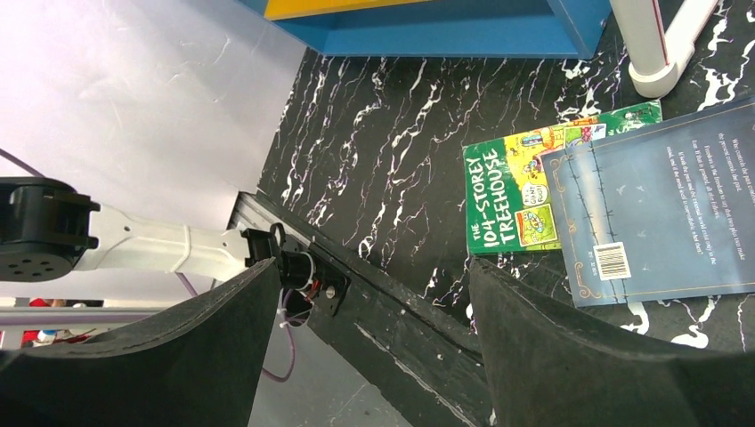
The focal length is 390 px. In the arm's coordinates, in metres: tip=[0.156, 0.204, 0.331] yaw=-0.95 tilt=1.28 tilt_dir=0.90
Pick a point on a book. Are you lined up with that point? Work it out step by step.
Book: pixel (651, 186)
Where the gripper would land if it went straight down: (590, 304)
Offset right in the picture ≈ 0.074 m
Offset up in the picture ≈ 0.091 m
Picture right, in the arm's axes = (cos(yaw), sin(yaw)) = (cos(-0.95), sin(-0.95)) = (0.582, -0.813)
Picture up, in the arm's axes = (-sin(yaw), cos(yaw)) = (0.813, 0.582)
Move = offset right · picture right + offset up · picture up = 0.074 · (0.582, -0.813) + 0.091 · (0.813, 0.582) = (0.117, -0.007) m
Goal = tip + move = (0.156, 0.204) + (0.117, -0.007) = (0.273, 0.197) m
Length of the move = √(0.117² + (-0.007)²) = 0.117 m
Lined up (within 0.02 m)? 0.117 ≥ 0.02, so no
